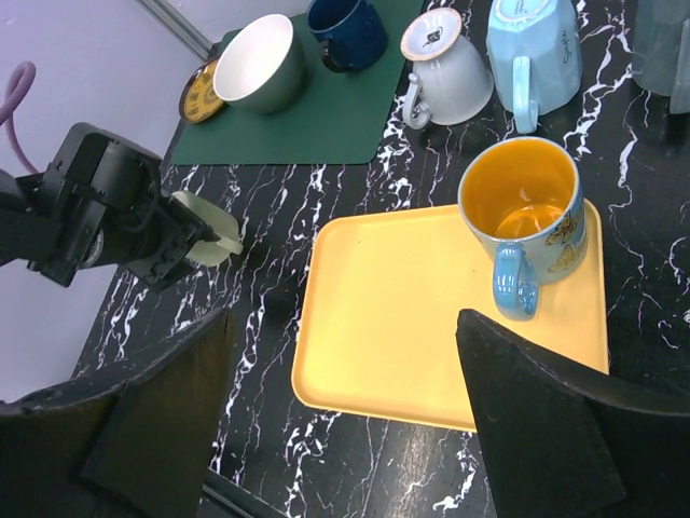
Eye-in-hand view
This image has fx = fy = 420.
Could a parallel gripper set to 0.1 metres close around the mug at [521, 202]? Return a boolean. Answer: true
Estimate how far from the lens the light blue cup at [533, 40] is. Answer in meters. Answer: 0.366 metres from the camera.
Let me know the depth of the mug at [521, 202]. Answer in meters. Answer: The depth is 0.392 metres.
